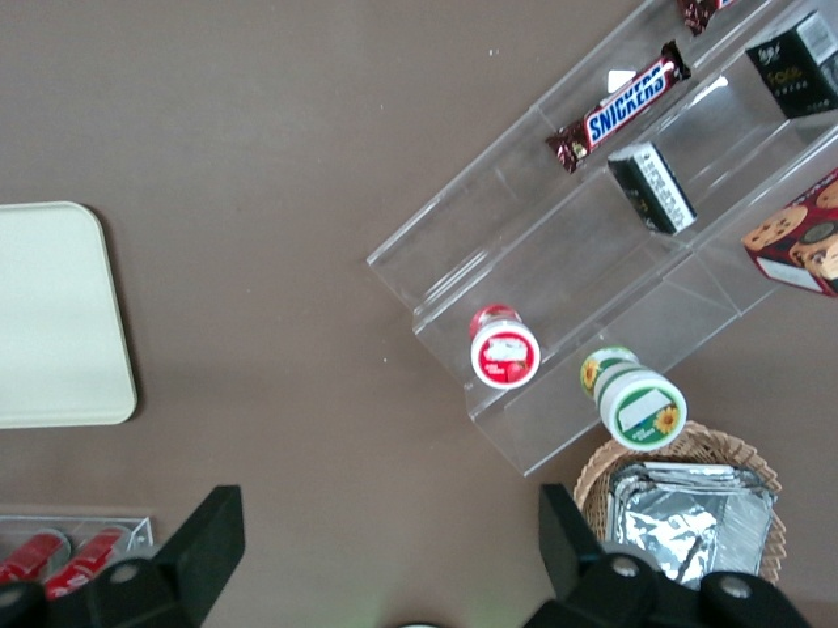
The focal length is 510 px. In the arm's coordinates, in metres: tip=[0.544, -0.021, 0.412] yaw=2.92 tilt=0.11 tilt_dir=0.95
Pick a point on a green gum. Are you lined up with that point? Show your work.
Green gum: at (638, 399)
Where the gripper would land: (434, 275)
Offset right in the picture: about 0.146 m
Offset up in the picture: about -0.051 m
Picture right, in the arm's axes = (cos(yaw), sin(yaw)) = (cos(2.92), sin(2.92)) = (-0.976, 0.220)
Picture up, in the arm's axes = (-sin(yaw), cos(yaw)) = (-0.220, -0.976)
Move = offset right * picture right + offset up * picture up = 0.146 * (-0.976, 0.220) + (-0.051) * (-0.220, -0.976) = (-0.131, 0.082) m
Goal = tip + move = (0.544, -0.021) + (-0.131, 0.082) = (0.413, 0.061) m
Distance to move = sqrt((-0.131)^2 + 0.082^2) = 0.155 m
Lined up (within 0.02 m)? 0.155 >= 0.02, so no
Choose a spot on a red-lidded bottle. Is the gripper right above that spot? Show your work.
Red-lidded bottle: at (504, 348)
Where the gripper would land: (434, 275)
Offset right in the picture: about 0.061 m
Offset up in the picture: about -0.032 m
Picture right, in the arm's axes = (cos(yaw), sin(yaw)) = (cos(2.92), sin(2.92)) = (-0.976, 0.220)
Picture up, in the arm's axes = (-sin(yaw), cos(yaw)) = (-0.220, -0.976)
Move = offset right * picture right + offset up * picture up = 0.061 * (-0.976, 0.220) + (-0.032) * (-0.220, -0.976) = (-0.052, 0.045) m
Goal = tip + move = (0.544, -0.021) + (-0.052, 0.045) = (0.492, 0.024) m
Distance to move = sqrt((-0.052)^2 + 0.045^2) = 0.069 m
Lined up (within 0.02 m)? 0.069 >= 0.02, so no
